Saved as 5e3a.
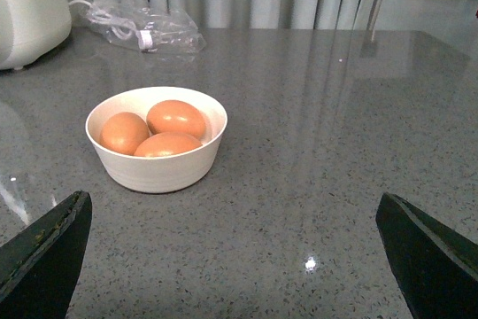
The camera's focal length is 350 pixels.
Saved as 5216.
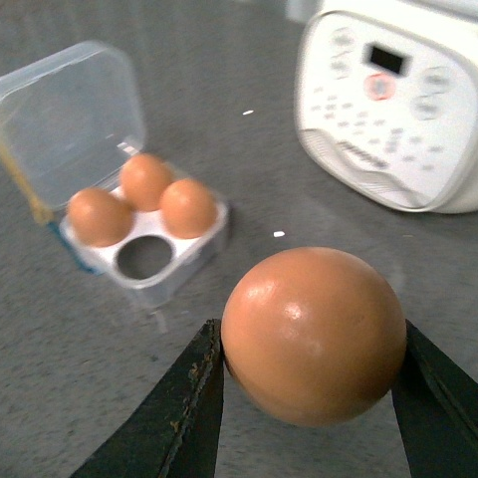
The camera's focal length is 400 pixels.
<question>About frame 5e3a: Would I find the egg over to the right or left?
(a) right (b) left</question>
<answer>b</answer>
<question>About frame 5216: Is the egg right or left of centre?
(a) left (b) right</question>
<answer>b</answer>
